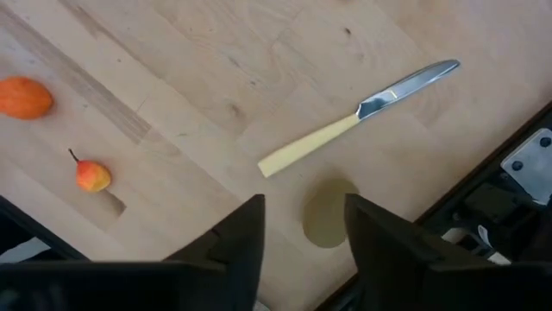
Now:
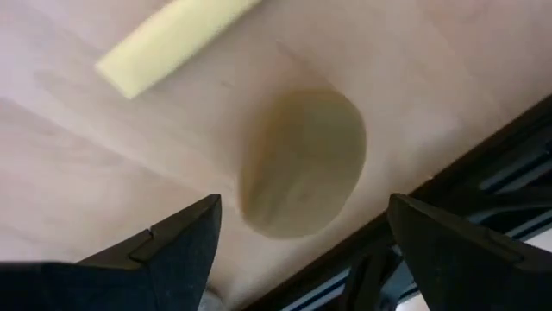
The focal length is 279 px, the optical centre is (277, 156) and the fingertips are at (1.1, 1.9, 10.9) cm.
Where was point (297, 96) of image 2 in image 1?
[331, 182]
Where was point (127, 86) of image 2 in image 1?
[266, 172]
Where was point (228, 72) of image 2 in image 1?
[303, 170]
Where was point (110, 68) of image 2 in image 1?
[262, 164]
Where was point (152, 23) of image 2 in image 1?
[289, 146]
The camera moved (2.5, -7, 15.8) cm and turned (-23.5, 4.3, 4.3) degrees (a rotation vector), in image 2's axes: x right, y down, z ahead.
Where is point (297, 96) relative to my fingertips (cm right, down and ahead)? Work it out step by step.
Same point in image 1: (331, 182)
Lens distortion: small
Without the rotation = (331, 182) rotated by (23.5, -4.3, -4.3) degrees = (309, 61)
Parallax in y = 61 - 96 = -35 px
Pixels from centre = 61 - 156 = -95 px
Depth = (focal length * move down - pixels from centre * move ahead) / parallax = (279 * (-7) - (-95) * 15.8) / (-35) = (-1953 - (-1501)) / (-35) = -452 / (-35) = 12.9 cm
Right of the camera = (x - centre x) * depth / focal length = (297 - 277) * 12.9 / 279 = 0.9 cm
Down from the camera = (y - centre y) * depth / focal length = (96 - 156) * 12.9 / 279 = -2.8 cm
Offset = (right, down, depth) - fingertips = (0.9, -2.8, 12.9) - (1.1, 1.9, 10.9) = (-0.2, -4.7, 2.0) cm
Between the fingers? no
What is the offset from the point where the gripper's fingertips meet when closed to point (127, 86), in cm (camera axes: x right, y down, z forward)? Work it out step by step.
Same point in image 1: (266, 172)
Lens distortion: small
Without the rotation = (266, 172) rotated by (23.5, -4.3, -4.3) degrees = (240, 55)
Parallax in x = 240 - 127 = 113 px
Pixels from centre = 240 - 277 = -37 px
Depth = (focal length * move right - pixels from centre * move ahead) / parallax = (279 * 2.5 - (-37) * 15.8) / 113 = (697.5 - (-584.6)) / 113 = 1282.1 / 113 = 11.3 cm
Right of the camera = (x - centre x) * depth / focal length = (127 - 277) * 11.3 / 279 = -6.1 cm
Down from the camera = (y - centre y) * depth / focal length = (86 - 156) * 11.3 / 279 = -2.8 cm
Offset = (right, down, depth) - fingertips = (-6.1, -2.8, 11.3) - (1.1, 1.9, 10.9) = (-7.2, -4.7, 0.4) cm
Between the fingers? no
